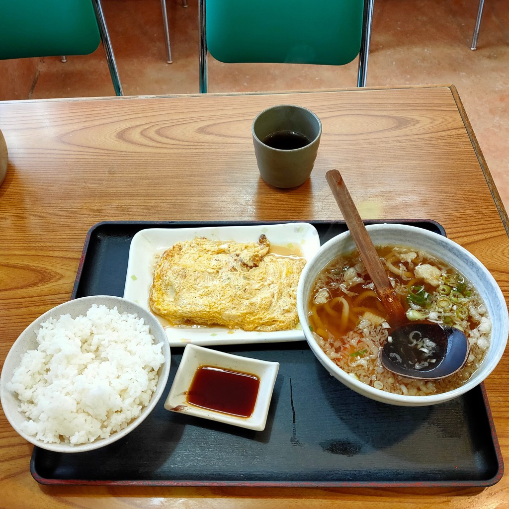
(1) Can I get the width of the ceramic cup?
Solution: approximately 6.9cm
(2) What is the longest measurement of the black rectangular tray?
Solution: approximately 39.2cm
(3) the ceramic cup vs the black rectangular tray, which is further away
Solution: the ceramic cup
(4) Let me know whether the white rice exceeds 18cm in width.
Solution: no
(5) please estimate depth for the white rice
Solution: approximately 58.3cm
